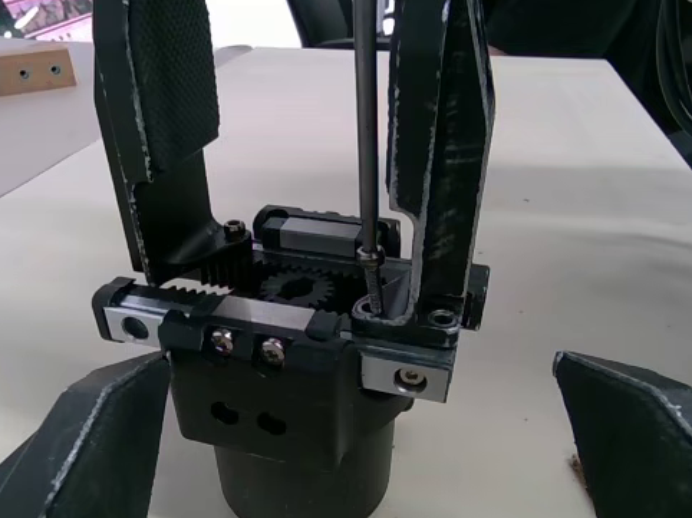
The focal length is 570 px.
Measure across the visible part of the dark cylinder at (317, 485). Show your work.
Actual size ≈ 4.3 cm
Edge pixels: (225, 499), (388, 475)
Apparent size = √((388 - 225)² + (499 - 475)²) = 165 px
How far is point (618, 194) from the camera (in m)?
0.311
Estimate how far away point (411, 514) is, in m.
0.149
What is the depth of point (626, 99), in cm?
46.8
